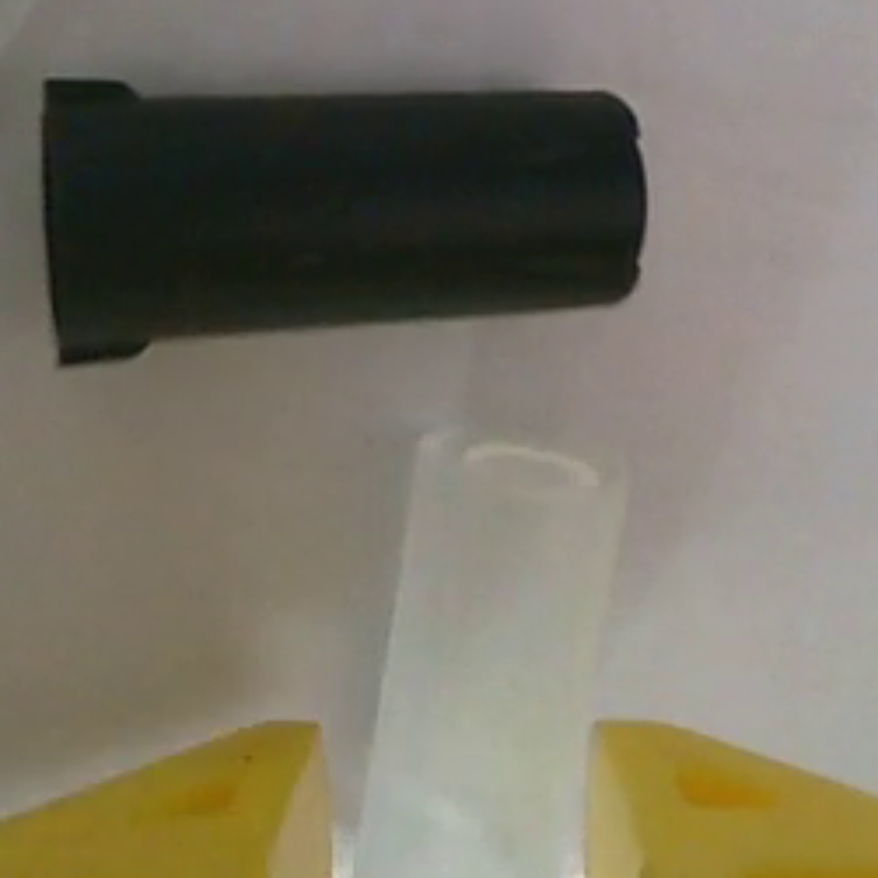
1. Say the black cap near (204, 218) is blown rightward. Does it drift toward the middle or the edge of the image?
The middle.
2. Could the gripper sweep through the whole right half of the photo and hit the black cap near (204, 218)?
No.
